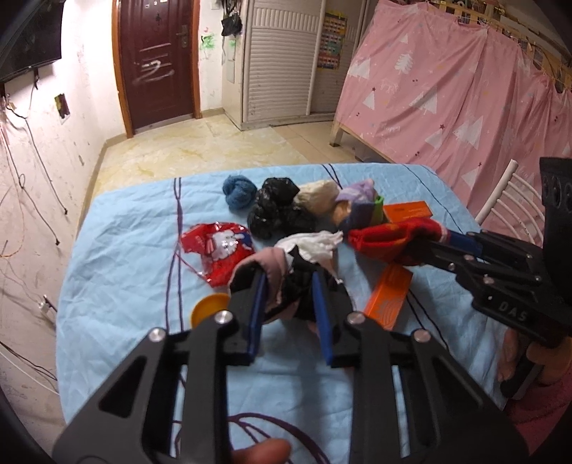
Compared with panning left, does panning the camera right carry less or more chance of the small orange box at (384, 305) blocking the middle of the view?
more
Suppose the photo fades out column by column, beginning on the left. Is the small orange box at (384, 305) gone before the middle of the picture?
no
